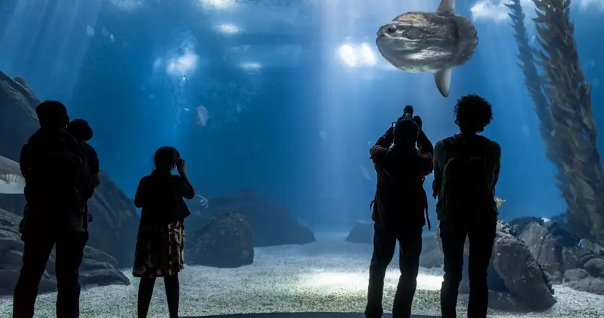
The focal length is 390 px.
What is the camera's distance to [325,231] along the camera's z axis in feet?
107

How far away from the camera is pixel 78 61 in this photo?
38.9 metres

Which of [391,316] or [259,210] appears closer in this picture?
[391,316]

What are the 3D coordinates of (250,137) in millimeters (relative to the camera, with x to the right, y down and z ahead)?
(-7127, -2966, 53844)

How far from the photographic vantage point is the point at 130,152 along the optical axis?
61656mm

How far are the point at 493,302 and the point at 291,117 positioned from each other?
50.4 metres

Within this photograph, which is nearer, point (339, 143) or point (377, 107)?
point (377, 107)

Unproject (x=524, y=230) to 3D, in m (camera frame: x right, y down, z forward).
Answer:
(5.56, 1.78, 9.65)

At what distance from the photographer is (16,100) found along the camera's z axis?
10484 mm

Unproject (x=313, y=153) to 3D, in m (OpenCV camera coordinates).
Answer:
(2.08, -1.01, 72.19)

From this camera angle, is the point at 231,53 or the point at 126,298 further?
the point at 231,53

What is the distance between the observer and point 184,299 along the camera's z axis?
6.08 meters

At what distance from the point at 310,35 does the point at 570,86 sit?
21614 millimetres

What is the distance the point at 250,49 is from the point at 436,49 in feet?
93.7

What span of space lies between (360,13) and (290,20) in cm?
468

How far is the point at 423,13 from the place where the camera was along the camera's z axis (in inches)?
159

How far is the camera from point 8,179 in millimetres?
6109

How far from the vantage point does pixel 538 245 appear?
8945mm

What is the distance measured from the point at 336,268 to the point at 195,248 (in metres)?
4.50

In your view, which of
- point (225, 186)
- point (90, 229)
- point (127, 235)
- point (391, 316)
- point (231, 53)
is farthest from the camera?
point (225, 186)

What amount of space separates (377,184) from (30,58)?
4340 centimetres

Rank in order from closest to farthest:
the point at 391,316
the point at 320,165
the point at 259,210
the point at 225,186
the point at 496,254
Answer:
the point at 391,316 → the point at 496,254 → the point at 259,210 → the point at 225,186 → the point at 320,165

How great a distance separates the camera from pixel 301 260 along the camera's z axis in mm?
12133
